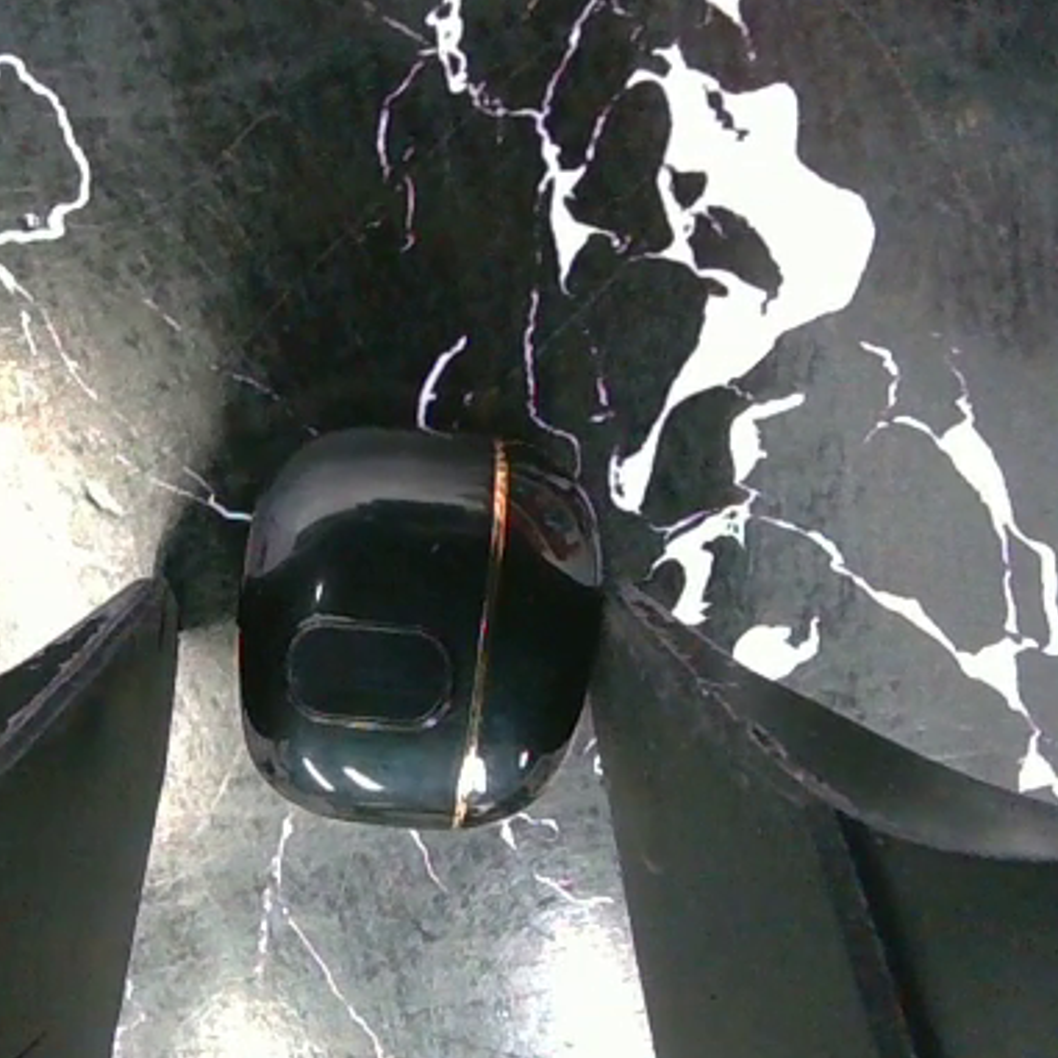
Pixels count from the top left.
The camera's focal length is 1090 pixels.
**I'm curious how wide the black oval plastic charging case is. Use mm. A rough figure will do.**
43

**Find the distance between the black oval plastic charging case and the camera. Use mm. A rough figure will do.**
127

